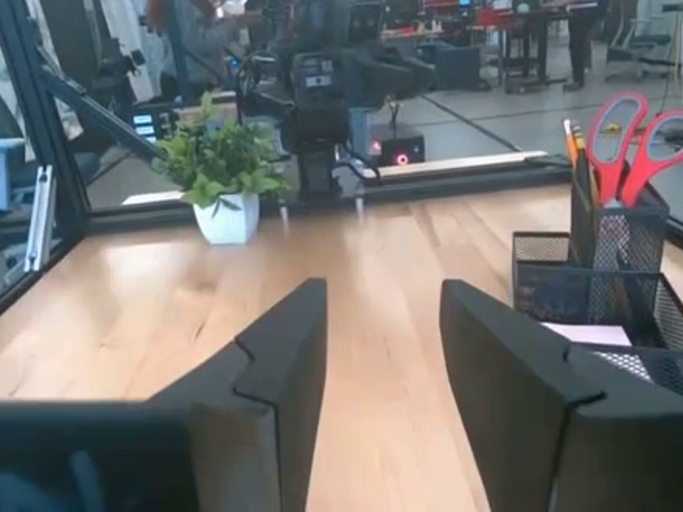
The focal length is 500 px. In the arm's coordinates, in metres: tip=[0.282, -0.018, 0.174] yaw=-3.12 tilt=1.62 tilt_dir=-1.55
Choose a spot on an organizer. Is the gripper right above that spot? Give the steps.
Organizer: at (573, 294)
Going straight down, the gripper lands: below the image
Offset right in the image: about 0.171 m
Offset up in the image: about 0.274 m
Image right, in the arm's axes = (cos(yaw), sin(yaw)) = (cos(-3.12), sin(-3.12)) = (-1.000, -0.022)
Image up, in the arm's axes = (-sin(yaw), cos(yaw)) = (0.022, -1.000)
Move = offset right * image right + offset up * image up = 0.171 * (-1.000, -0.022) + 0.274 * (0.022, -1.000) = (-0.165, -0.278) m
New position = tip + move = (0.282, -0.018) + (-0.165, -0.278) = (0.117, -0.296) m
Distance to move = sqrt((-0.165)^2 + (-0.278)^2) = 0.323 m
Lined up (within 0.02 m)? 0.323 >= 0.02, so no
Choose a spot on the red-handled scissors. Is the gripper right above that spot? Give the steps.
Red-handled scissors: at (624, 109)
Going straight down, the gripper lands: below the image
Offset right in the image: about 0.237 m
Offset up in the image: about 0.339 m
Image right, in the arm's axes = (cos(yaw), sin(yaw)) = (cos(-3.12), sin(-3.12)) = (-1.000, -0.022)
Image up, in the arm's axes = (-sin(yaw), cos(yaw)) = (0.022, -1.000)
Move = offset right * image right + offset up * image up = 0.237 * (-1.000, -0.022) + 0.339 * (0.022, -1.000) = (-0.230, -0.344) m
New position = tip + move = (0.282, -0.018) + (-0.230, -0.344) = (0.052, -0.362) m
Distance to move = sqrt((-0.230)^2 + (-0.344)^2) = 0.414 m
Lined up (within 0.02 m)? 0.414 >= 0.02, so no
